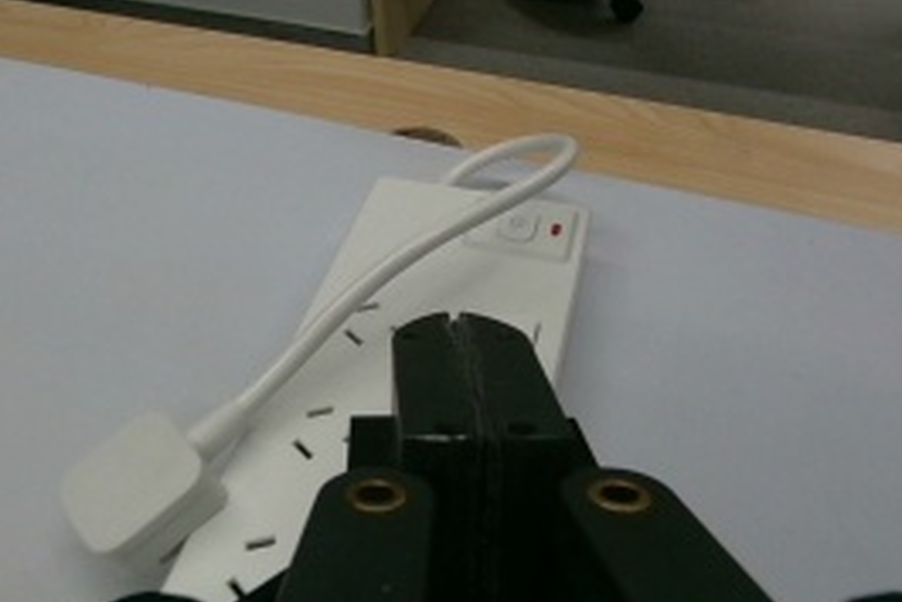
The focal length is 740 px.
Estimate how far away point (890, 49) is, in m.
1.53
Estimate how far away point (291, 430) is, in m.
0.22
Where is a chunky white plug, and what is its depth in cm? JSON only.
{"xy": [144, 494], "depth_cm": 19.3}
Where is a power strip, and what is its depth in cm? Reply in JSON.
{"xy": [498, 273], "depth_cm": 25.7}
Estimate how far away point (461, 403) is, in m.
0.08
